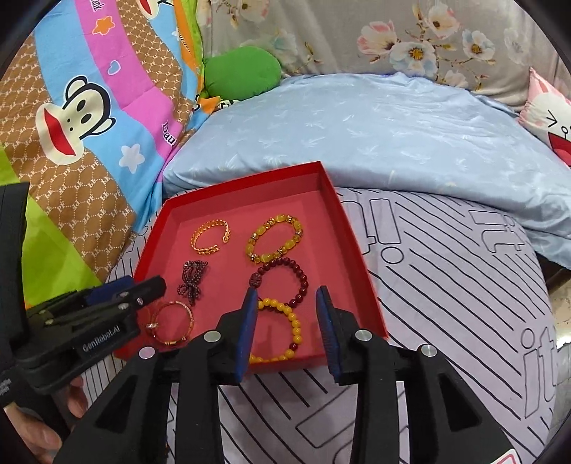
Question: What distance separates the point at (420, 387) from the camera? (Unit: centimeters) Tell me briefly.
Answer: Approximately 5.2 cm.

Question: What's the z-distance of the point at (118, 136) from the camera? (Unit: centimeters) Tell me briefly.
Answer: 31.0 cm.

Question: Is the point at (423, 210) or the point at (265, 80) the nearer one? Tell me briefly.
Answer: Should be the point at (423, 210).

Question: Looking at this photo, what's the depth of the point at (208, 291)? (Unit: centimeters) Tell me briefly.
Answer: Around 23.5 cm.

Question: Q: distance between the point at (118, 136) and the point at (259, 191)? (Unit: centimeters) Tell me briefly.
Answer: About 32.7 cm, straight-line.

